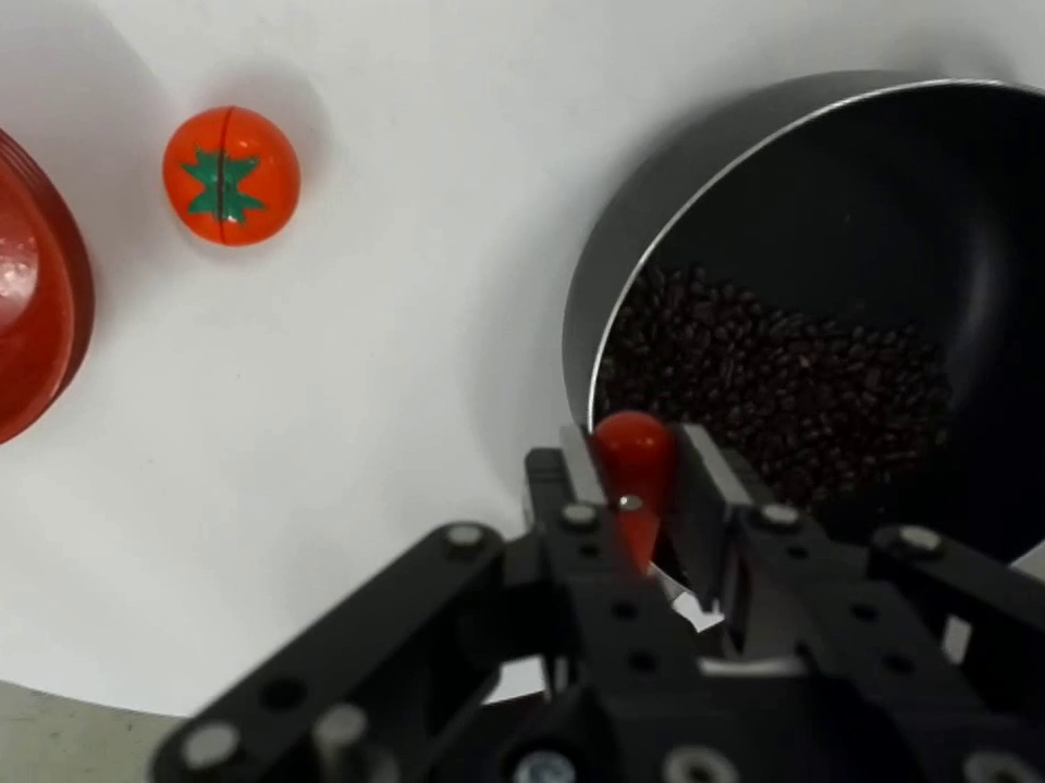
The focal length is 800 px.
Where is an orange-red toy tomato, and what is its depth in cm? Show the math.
Pixel: (232, 175)
Opposite edges: (231, 107), (231, 245)
Apparent size = 245 - 107 = 138 px
True size ≈ 5.7 cm
Distance = focal length · true size / apparent size = 800 · 5.7 / 138 = 33.0 cm
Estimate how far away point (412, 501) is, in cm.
46.1
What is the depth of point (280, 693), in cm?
9.0
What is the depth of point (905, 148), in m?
0.383
